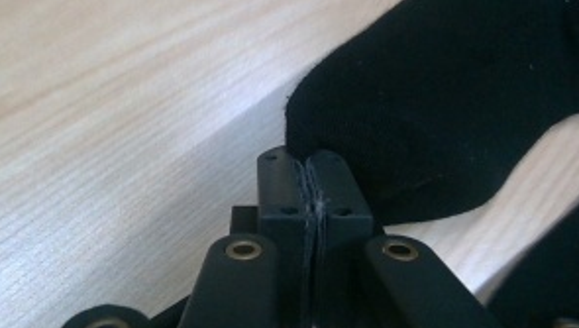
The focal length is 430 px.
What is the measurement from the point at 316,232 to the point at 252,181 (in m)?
0.074

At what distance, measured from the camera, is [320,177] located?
95 mm

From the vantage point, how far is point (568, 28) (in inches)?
8.01

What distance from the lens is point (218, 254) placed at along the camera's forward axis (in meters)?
0.071

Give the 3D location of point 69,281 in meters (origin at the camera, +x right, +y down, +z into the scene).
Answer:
(-0.068, 0.037, 0.126)

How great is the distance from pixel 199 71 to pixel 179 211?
5.9 cm

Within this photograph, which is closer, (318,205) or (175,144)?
(318,205)

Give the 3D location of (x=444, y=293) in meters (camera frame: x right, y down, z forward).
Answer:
(0.023, 0.019, 0.065)

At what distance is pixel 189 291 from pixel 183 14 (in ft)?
0.376

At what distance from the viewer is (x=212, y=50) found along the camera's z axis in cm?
17.4

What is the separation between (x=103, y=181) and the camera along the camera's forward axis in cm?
14.2

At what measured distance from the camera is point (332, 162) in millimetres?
104

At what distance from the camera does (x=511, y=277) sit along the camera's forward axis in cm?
15.7

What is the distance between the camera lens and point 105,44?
6.51 inches

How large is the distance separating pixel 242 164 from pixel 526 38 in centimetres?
13.6

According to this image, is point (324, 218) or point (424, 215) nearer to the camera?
point (324, 218)

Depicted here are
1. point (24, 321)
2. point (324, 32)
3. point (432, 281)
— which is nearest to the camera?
point (432, 281)

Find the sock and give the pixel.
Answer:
[468,71]
